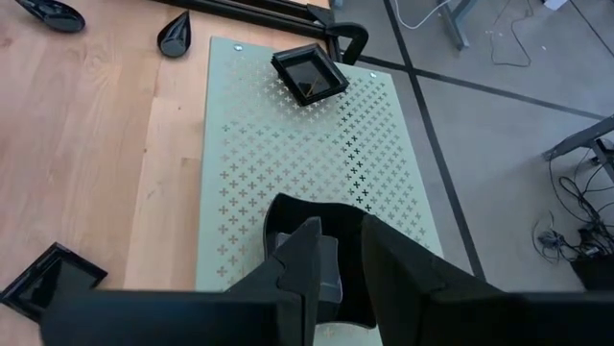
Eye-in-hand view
The small black square plate @ [60, 274] is on the left or the right of the end effector?
Answer: Left.
Along the gripper's pointing direction, would the small black square plate @ [60, 274] lie beyond a 8 centimeters advance? Answer yes or no.
Answer: Yes.
